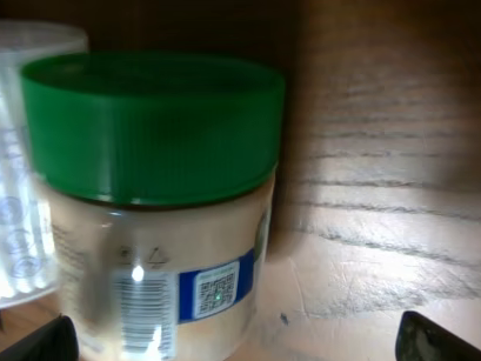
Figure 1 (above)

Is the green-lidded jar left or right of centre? Left
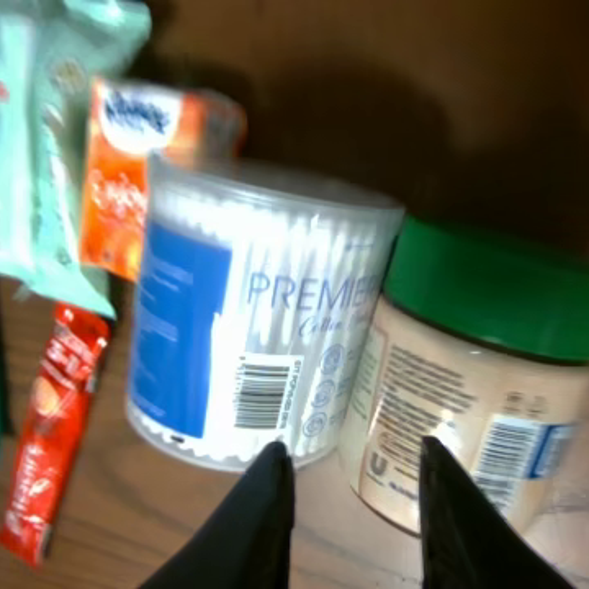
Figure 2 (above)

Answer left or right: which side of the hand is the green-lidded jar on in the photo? Right
